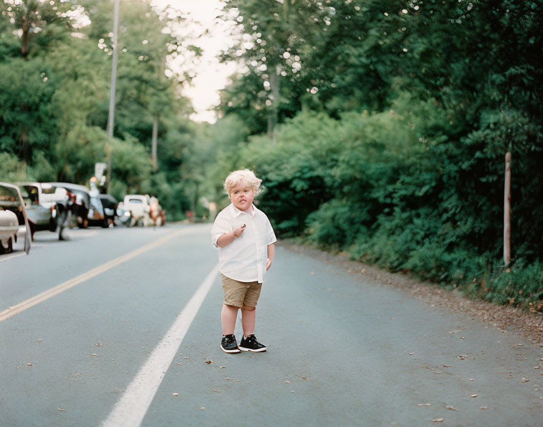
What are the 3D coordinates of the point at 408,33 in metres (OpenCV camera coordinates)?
(2.48, -3.28, 10.88)

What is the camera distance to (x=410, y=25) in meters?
10.3

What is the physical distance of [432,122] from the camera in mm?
13117

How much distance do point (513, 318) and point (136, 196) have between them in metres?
33.1

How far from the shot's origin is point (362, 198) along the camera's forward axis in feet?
56.2

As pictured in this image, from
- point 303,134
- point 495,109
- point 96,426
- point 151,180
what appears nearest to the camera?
point 96,426

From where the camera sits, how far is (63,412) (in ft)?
13.5

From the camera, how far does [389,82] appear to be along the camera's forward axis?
13688 millimetres

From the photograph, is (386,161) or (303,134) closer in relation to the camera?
(386,161)

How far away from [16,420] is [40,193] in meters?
17.4

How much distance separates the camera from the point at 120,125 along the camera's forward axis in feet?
204

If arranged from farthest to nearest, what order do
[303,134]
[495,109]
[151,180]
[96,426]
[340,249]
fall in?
[151,180] → [303,134] → [340,249] → [495,109] → [96,426]

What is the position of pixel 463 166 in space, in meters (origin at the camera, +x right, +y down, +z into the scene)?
(3.81, -0.93, 11.88)

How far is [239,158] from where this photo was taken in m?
37.4

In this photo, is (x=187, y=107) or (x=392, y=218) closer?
(x=392, y=218)

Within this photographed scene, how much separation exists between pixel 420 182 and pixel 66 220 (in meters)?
12.1

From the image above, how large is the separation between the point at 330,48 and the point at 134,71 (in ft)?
137

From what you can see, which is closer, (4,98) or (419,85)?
(419,85)

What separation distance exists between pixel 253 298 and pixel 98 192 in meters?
34.3

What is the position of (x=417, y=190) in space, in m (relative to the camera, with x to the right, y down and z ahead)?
(3.37, -0.53, 13.84)

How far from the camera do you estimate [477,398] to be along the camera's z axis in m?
4.61

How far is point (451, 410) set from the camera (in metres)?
4.34

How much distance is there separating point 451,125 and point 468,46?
260 centimetres
